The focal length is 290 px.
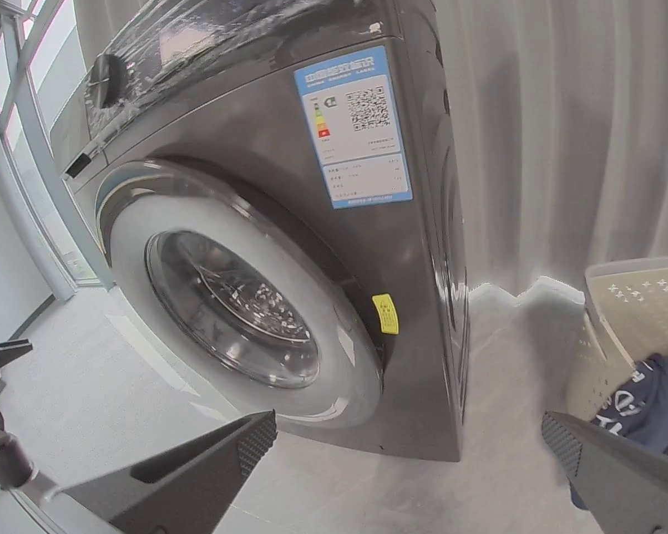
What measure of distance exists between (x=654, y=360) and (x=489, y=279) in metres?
0.685

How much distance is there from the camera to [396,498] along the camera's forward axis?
0.505 m

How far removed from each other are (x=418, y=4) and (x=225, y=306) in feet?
1.883

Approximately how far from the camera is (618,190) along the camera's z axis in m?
0.499

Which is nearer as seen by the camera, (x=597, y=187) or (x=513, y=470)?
(x=513, y=470)

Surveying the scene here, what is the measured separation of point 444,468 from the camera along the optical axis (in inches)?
20.38

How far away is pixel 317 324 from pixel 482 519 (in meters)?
0.532

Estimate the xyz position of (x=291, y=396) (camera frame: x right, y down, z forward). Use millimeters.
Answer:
(-79, 220, 481)

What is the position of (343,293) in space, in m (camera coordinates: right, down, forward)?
(0.008, 0.023, 0.259)

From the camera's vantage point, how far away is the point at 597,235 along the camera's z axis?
0.586 meters

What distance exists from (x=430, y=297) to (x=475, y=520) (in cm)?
52.1

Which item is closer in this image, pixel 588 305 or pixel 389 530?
pixel 588 305

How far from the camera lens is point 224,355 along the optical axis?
538 millimetres

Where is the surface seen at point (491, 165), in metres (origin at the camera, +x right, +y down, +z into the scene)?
(0.409, -0.277, 0.669)

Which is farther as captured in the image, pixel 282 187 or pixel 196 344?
pixel 196 344

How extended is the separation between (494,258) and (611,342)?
575mm

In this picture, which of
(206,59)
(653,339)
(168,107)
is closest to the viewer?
(206,59)

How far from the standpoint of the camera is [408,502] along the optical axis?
1.603 ft

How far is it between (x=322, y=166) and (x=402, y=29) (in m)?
0.116

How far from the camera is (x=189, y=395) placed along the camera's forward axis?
980 mm

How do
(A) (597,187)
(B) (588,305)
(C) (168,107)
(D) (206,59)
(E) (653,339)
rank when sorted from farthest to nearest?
(A) (597,187) > (E) (653,339) > (B) (588,305) > (C) (168,107) > (D) (206,59)

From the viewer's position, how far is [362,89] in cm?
17.5

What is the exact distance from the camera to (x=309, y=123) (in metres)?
0.204
